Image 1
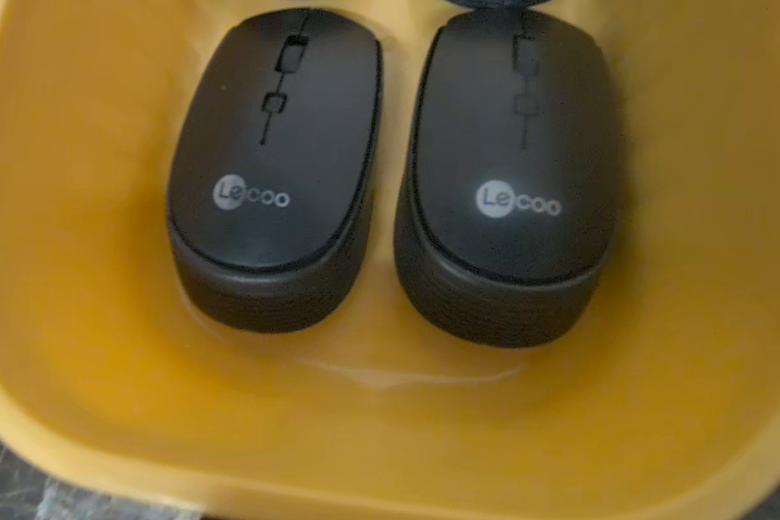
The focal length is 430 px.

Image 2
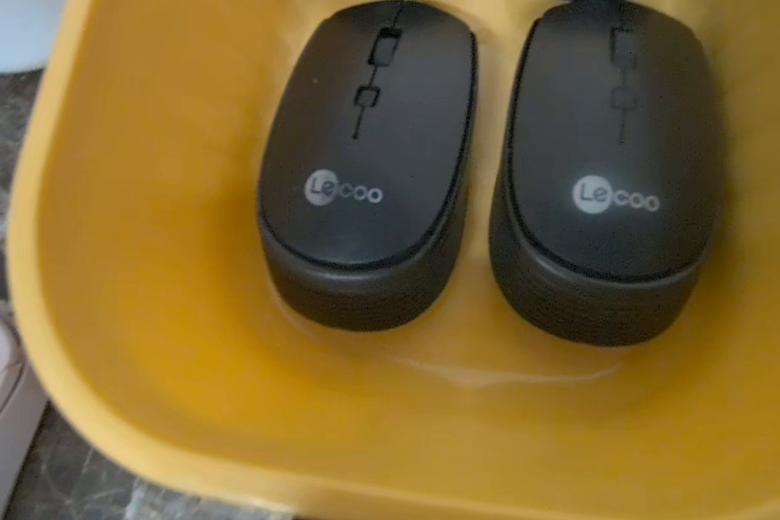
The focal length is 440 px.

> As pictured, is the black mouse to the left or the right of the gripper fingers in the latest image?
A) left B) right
B
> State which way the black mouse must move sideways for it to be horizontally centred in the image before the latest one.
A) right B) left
B
